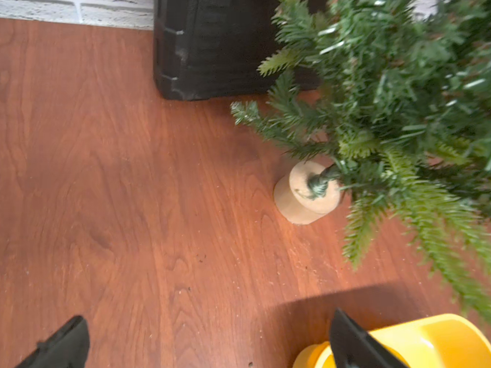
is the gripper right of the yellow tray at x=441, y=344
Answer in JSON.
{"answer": false}

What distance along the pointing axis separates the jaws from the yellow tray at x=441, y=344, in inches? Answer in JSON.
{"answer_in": 5.4}

